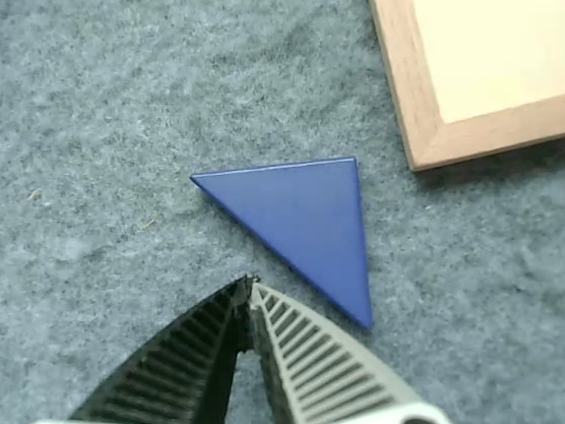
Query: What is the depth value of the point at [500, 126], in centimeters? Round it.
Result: 12
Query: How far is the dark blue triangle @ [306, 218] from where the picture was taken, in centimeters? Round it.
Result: 12
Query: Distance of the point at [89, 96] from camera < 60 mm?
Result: no
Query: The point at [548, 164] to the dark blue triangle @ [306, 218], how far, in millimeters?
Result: 66
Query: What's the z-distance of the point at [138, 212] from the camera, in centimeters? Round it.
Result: 14
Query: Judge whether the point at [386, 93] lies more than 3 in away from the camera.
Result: yes
